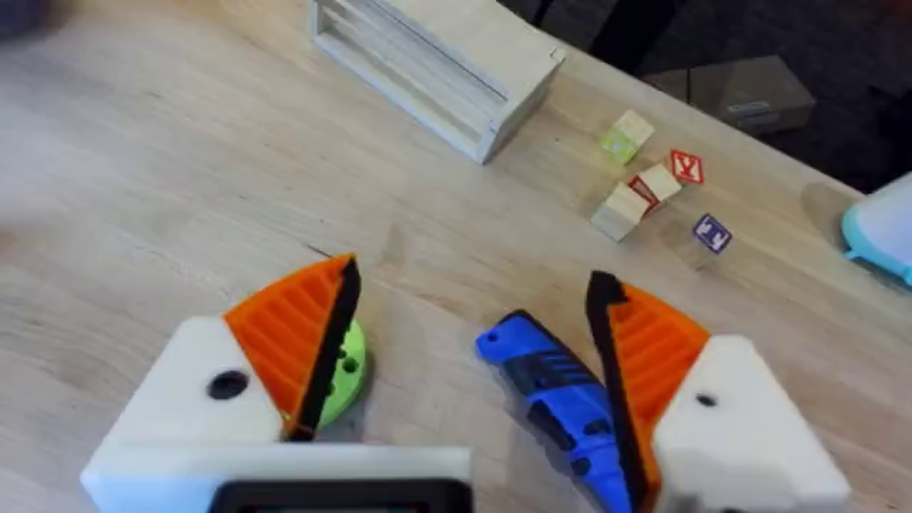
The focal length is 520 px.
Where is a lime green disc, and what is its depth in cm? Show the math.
Location: (349, 372)
Edge pixels: (335, 418), (362, 331)
Apparent size = √((362 - 335)² + (418 - 331)²) = 91 px
Real size ≈ 5.3 cm
Depth = focal length × real size / apparent size = 520 × 5.3 / 91 = 30.3 cm
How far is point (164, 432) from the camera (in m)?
0.111
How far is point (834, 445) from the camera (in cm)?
40.0
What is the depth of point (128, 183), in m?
0.350
